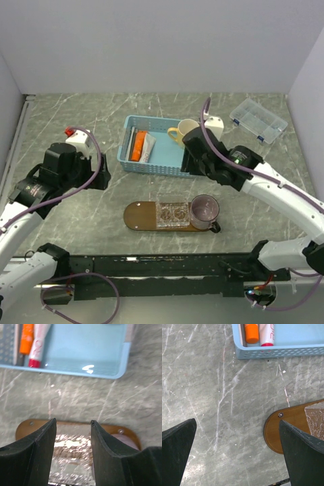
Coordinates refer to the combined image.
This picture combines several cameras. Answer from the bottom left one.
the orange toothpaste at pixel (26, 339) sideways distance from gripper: left 12 cm
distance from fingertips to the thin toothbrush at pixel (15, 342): 32 cm
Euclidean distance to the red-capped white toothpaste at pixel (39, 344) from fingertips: 26 cm
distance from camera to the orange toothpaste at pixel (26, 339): 35 cm
